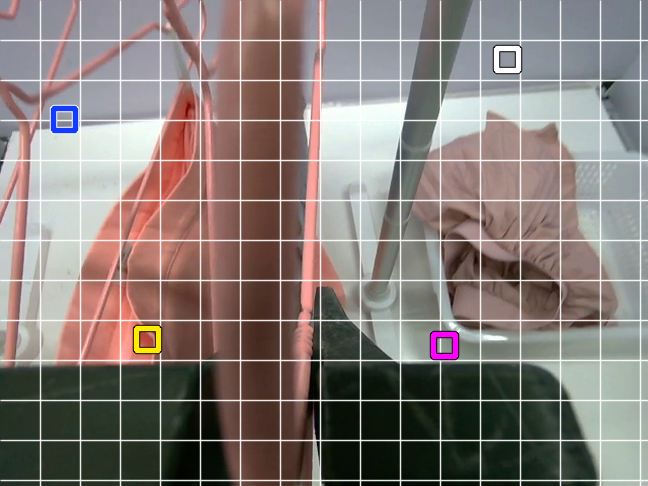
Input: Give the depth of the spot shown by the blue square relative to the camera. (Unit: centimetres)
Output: 71.0 cm
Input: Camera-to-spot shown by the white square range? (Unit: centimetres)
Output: 69.5 cm
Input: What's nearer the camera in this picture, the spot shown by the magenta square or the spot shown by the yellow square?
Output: the spot shown by the yellow square
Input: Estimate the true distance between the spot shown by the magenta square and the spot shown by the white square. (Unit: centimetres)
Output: 51.4 cm
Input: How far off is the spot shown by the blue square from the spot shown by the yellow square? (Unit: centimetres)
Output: 59.8 cm
